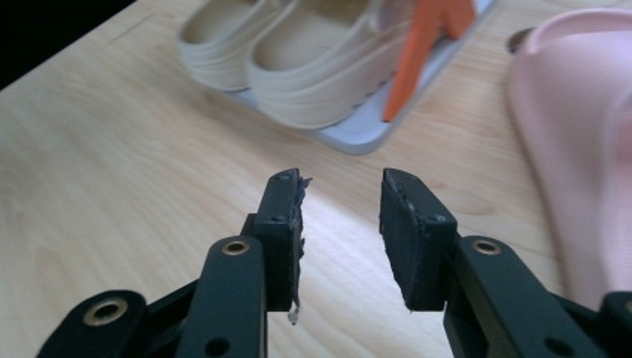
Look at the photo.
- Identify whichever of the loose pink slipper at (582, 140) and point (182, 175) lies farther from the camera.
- point (182, 175)
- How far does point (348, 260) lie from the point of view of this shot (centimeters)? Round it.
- 20 centimeters
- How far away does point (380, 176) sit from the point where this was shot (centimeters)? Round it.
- 23 centimeters
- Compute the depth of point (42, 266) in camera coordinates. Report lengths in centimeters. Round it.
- 26 centimeters
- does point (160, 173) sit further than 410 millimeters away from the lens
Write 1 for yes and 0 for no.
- 0
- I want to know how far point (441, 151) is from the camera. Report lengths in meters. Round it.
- 0.23 meters
